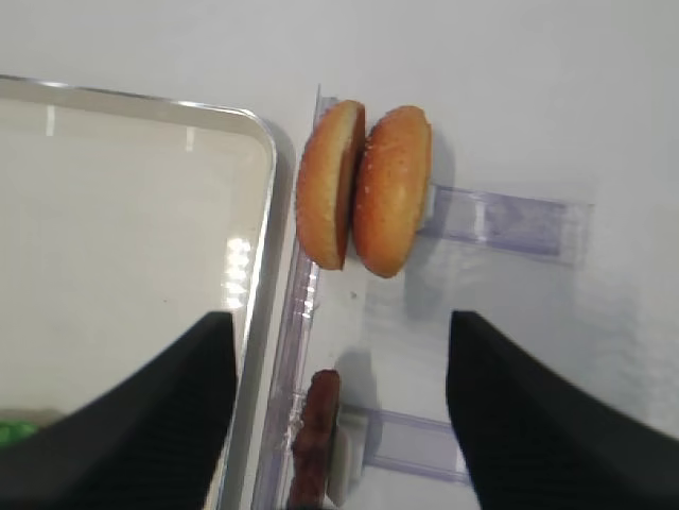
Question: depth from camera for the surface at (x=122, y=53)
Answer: 35.8 cm

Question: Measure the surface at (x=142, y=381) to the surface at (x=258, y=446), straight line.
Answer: 27.5 cm

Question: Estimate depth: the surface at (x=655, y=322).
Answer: 32.2 cm

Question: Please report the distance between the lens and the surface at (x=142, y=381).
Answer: 8.6 cm

